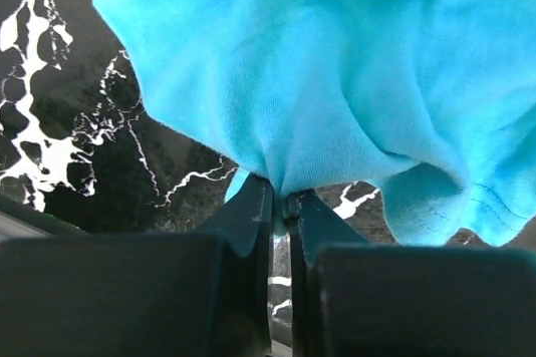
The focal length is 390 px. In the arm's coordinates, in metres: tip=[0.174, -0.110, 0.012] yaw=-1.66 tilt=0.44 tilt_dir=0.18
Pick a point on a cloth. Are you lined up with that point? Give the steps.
Cloth: pixel (398, 36)
Where the gripper would land: (282, 176)
Error right in the image ≈ 0.035 m
Error up in the image ≈ 0.055 m
Image right, in the arm's axes = (cos(yaw), sin(yaw)) = (cos(-1.66), sin(-1.66)) = (-0.089, -0.996)
Image up, in the arm's axes = (-sin(yaw), cos(yaw)) = (0.996, -0.089)
Move = error right × image right + error up × image up = 0.035 × (-0.089, -0.996) + 0.055 × (0.996, -0.089) = (0.052, -0.040) m
Target = tip + move = (0.174, -0.110) + (0.052, -0.040) = (0.226, -0.150) m
Length of the move = √(0.052² + (-0.040)²) = 0.066 m
Lined up (within 0.02 m)? 0.066 ≥ 0.02, so no
